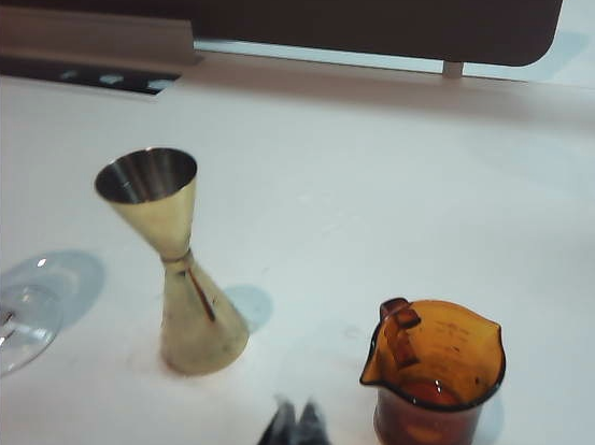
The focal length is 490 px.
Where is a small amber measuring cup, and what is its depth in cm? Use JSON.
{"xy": [436, 364], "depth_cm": 25.7}
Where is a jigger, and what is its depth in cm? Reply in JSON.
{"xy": [149, 184], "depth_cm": 22.0}
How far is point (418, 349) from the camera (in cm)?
25.4
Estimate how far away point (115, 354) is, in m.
0.29
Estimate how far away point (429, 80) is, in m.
0.58
